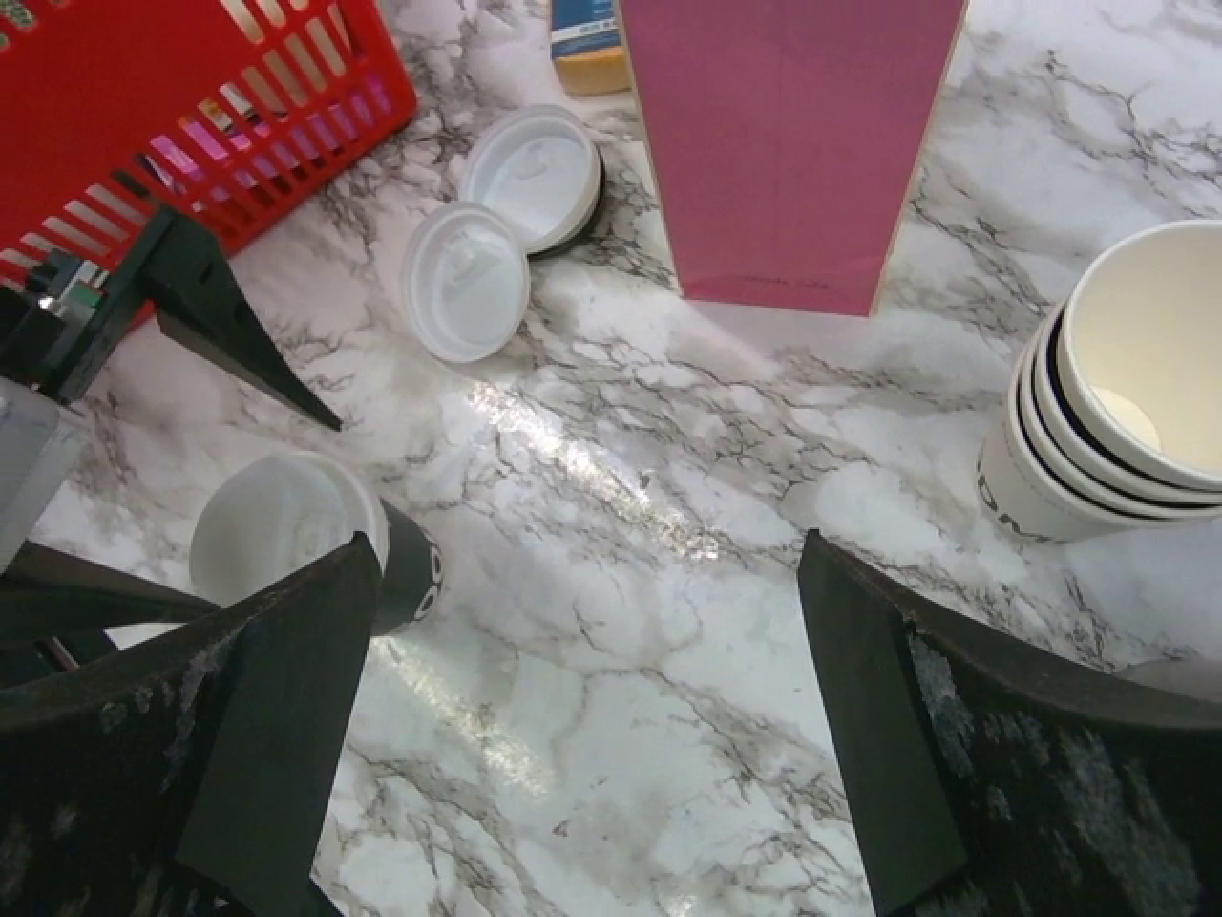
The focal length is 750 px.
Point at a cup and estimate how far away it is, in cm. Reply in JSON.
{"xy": [291, 507], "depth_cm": 32.1}
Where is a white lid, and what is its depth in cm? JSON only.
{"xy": [464, 266], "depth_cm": 44.8}
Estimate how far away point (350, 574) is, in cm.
13.6
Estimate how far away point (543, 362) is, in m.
0.45
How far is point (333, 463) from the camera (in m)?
0.33
